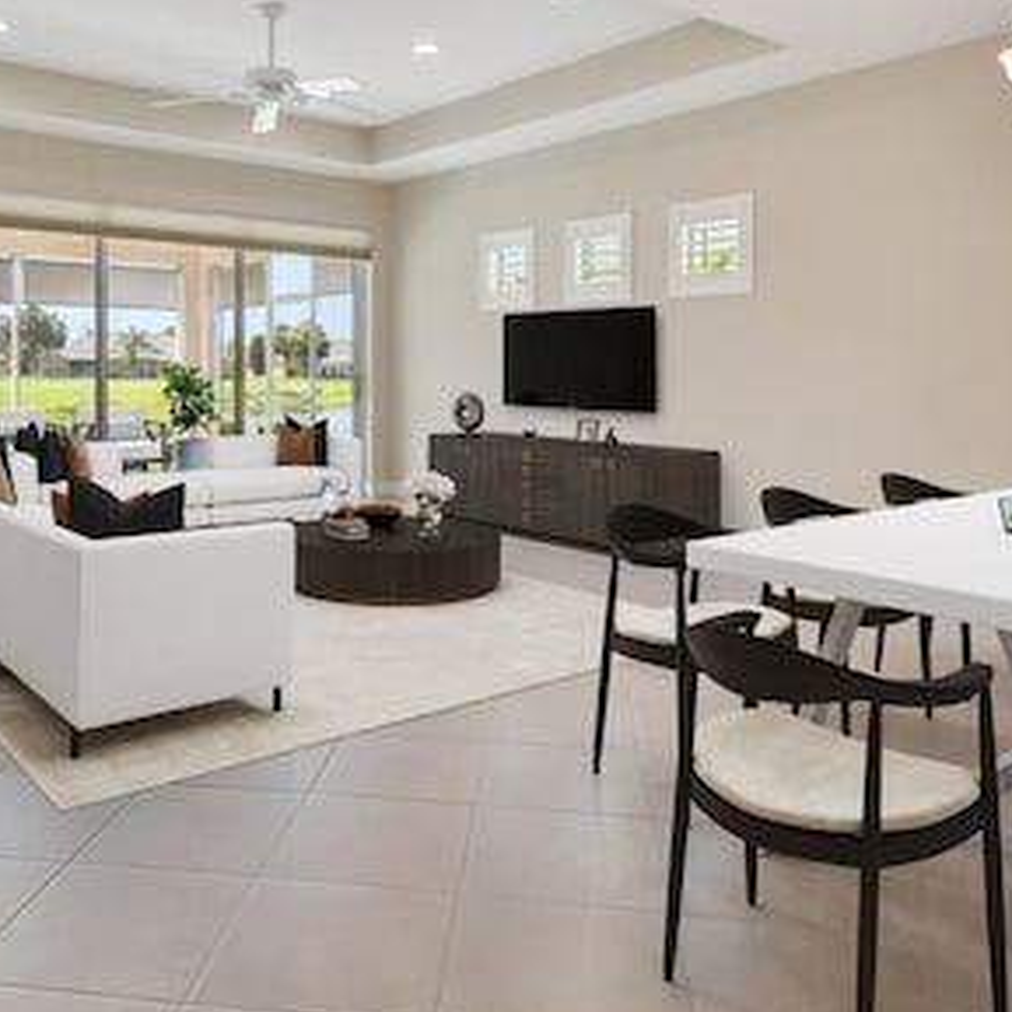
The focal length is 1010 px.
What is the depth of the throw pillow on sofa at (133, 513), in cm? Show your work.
Edges: (64, 508), (185, 514)
True size ≈ 40.5 cm
Size in pixels = sqrt((185 - 64)^2 + (514 - 508)^2) = 121 px
Distance = focal length * true size / size in pixels = 1010 * 40.5 / 121 = 338.1 cm
